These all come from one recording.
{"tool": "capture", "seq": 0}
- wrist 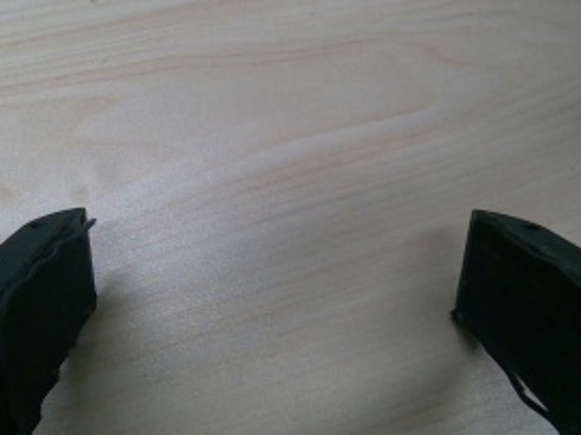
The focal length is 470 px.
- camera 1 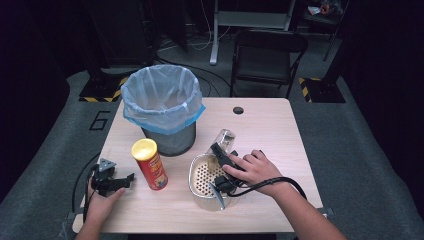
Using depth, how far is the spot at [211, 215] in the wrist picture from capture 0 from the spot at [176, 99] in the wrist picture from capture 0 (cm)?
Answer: 3.8 cm
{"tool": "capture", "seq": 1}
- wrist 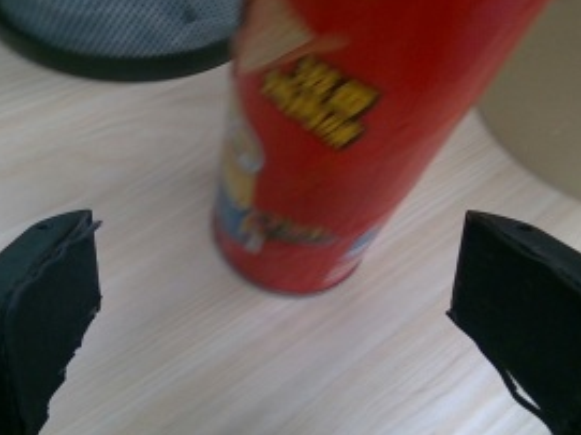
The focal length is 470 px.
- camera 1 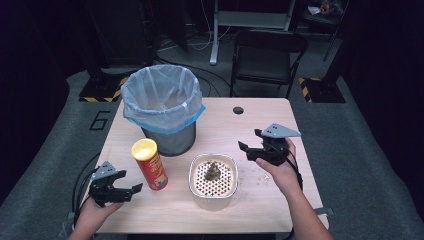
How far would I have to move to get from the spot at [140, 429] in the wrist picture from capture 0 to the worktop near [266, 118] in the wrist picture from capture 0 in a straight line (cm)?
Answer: 8.3 cm
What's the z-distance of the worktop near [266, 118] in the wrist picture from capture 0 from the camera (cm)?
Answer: 12.9 cm
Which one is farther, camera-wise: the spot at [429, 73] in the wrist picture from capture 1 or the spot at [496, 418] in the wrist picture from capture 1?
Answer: the spot at [496, 418] in the wrist picture from capture 1
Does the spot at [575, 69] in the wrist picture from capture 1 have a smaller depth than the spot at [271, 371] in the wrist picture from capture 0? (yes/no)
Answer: no
